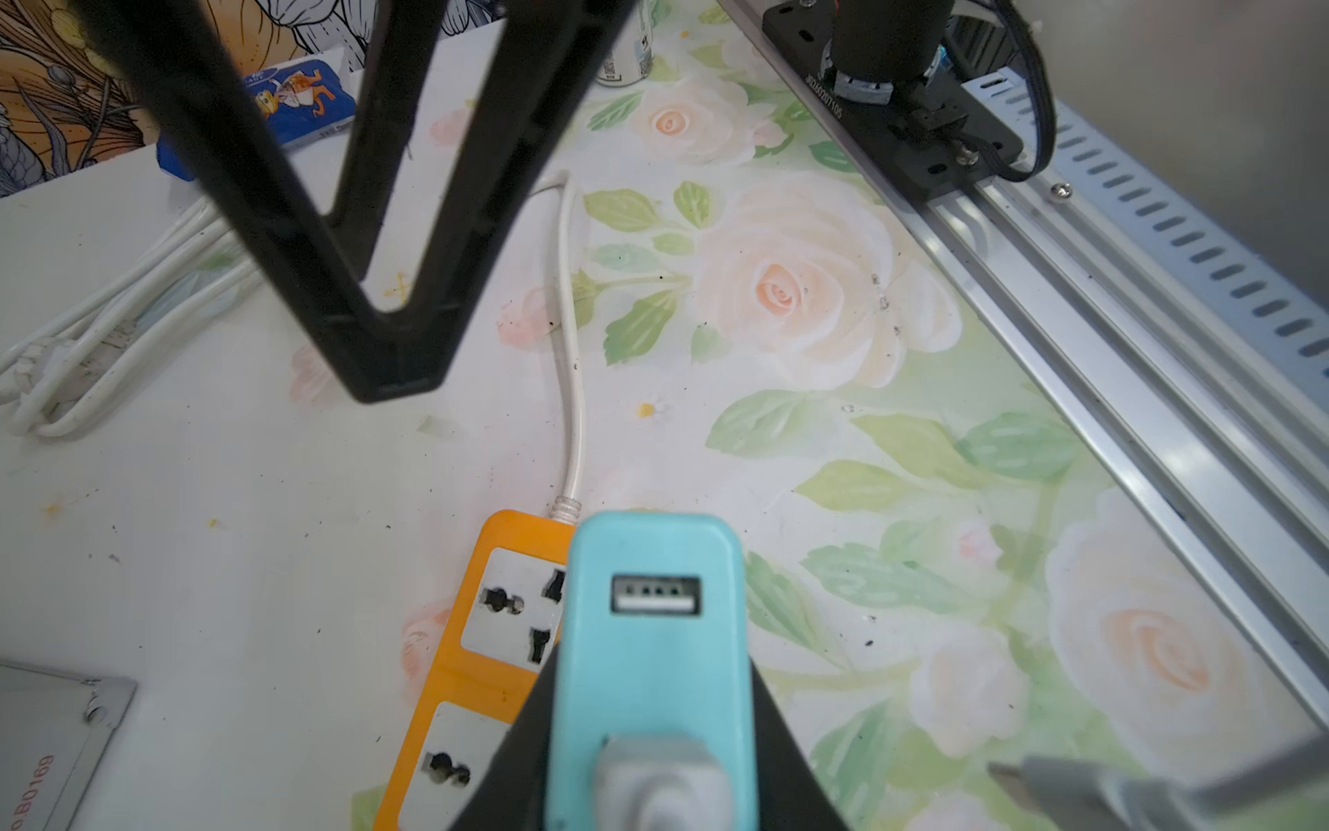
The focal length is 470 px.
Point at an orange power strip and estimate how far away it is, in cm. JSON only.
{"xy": [495, 625], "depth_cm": 17.0}
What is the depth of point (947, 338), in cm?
23.0
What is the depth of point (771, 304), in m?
0.251
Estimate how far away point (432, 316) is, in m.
0.087
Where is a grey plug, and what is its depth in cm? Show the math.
Pixel: (662, 784)
Edge pixels: (592, 782), (731, 782)
Size in pixels = 731 - 592 = 139 px
Physical size ≈ 1.6 cm
Depth = focal length * physical size / size in pixels = 470 * 1.6 / 139 = 5.4 cm
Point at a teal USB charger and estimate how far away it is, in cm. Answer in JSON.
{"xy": [651, 647], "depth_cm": 6.4}
